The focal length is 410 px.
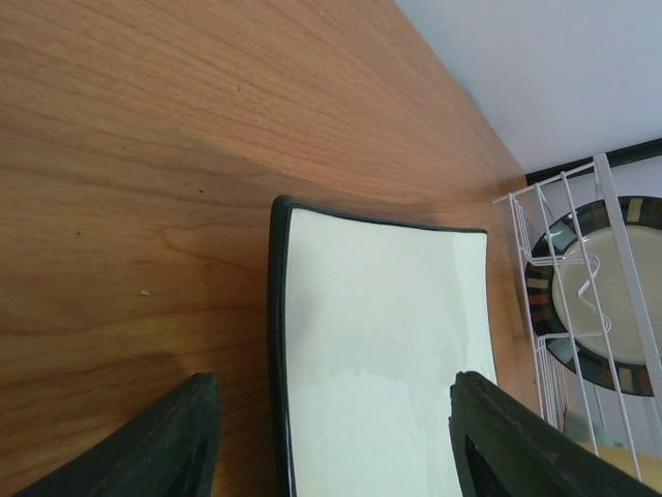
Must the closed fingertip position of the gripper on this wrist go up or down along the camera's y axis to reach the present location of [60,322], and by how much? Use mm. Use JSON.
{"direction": "up", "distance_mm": 21}

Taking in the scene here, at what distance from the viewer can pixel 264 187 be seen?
13.4cm

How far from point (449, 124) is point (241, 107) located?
29.2cm

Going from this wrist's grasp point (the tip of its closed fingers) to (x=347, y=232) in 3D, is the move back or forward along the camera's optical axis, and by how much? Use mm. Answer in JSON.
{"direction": "forward", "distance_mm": 49}

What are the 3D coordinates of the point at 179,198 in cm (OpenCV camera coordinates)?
(-3.8, -1.3, 10.5)

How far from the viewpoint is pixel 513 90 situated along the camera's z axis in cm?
52.3

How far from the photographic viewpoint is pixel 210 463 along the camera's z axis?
8.9 centimetres

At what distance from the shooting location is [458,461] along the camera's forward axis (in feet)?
0.29

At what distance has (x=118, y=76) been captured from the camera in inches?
3.79

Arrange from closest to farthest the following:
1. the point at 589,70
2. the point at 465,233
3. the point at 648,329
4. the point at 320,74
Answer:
the point at 320,74
the point at 465,233
the point at 648,329
the point at 589,70

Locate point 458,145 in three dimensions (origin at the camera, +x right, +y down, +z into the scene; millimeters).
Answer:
(128, -102, 395)

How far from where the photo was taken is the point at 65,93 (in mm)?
85

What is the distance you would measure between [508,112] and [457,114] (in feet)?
0.72

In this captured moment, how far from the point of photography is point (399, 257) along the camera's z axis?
17.9 centimetres

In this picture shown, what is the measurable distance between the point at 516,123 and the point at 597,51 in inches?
7.00

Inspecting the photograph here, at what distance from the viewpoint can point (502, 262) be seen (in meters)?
0.46

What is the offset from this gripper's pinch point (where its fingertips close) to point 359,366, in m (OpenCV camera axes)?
(0.010, 0.005, 0.045)

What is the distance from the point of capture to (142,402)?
8.6cm

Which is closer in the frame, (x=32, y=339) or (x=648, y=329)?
(x=32, y=339)

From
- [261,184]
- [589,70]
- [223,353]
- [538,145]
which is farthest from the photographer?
[538,145]

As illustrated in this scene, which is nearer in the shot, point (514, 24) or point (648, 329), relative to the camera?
point (648, 329)

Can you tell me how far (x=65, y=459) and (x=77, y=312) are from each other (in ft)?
0.09

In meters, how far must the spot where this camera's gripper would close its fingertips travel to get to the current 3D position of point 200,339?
0.04

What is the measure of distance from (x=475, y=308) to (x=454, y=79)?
29.3 centimetres

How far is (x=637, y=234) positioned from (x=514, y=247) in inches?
5.33

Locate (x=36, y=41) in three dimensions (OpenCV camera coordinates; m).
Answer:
(-0.060, -0.043, 0.082)

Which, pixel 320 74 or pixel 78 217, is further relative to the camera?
pixel 320 74
